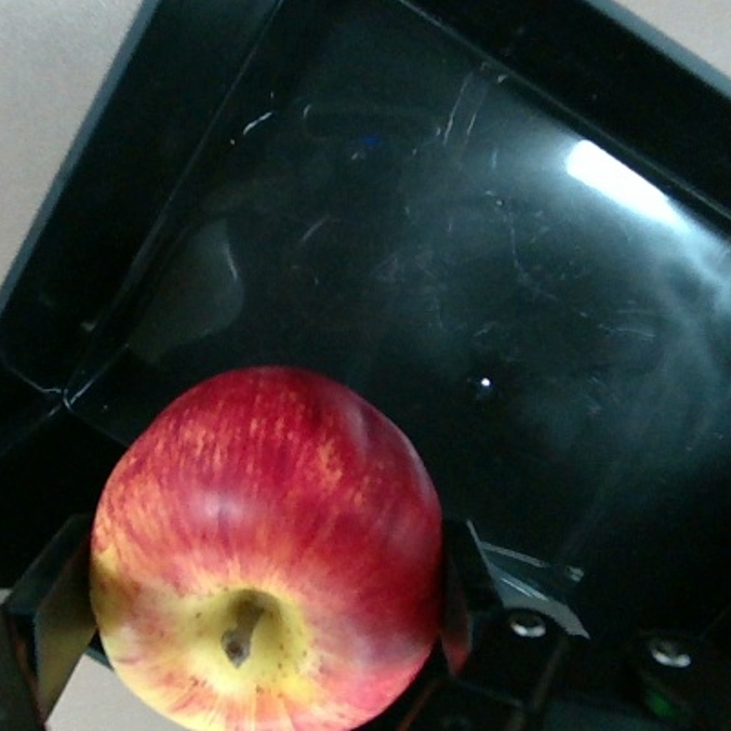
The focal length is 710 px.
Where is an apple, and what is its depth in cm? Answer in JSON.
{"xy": [268, 540], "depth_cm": 12.3}
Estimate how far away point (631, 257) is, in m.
0.275
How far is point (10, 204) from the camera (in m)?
0.297
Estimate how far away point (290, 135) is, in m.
0.277
